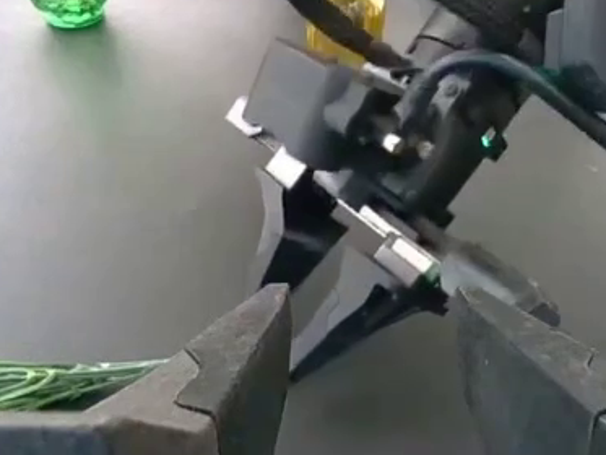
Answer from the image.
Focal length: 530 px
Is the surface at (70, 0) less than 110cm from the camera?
yep

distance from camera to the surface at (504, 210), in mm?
350mm

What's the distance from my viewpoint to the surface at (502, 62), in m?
0.155m

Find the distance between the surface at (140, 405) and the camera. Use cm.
6.1cm

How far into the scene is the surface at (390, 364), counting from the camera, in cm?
26.6cm

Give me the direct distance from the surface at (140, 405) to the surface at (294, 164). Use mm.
170mm

